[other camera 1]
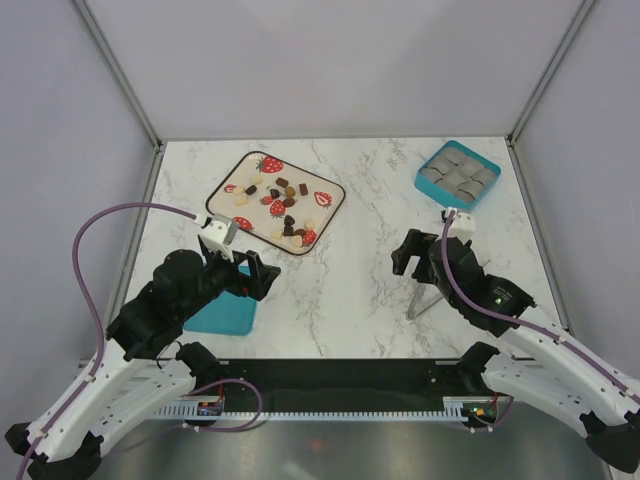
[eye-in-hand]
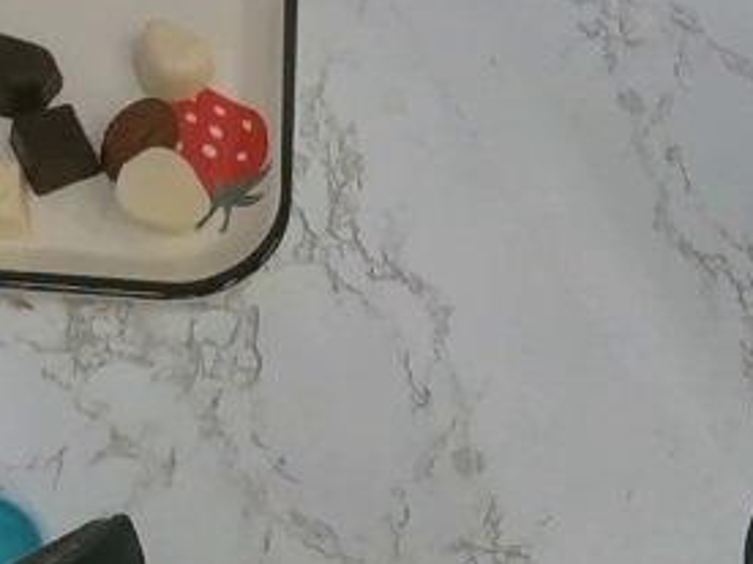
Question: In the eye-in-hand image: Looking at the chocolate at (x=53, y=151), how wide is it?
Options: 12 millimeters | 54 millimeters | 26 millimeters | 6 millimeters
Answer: 26 millimeters

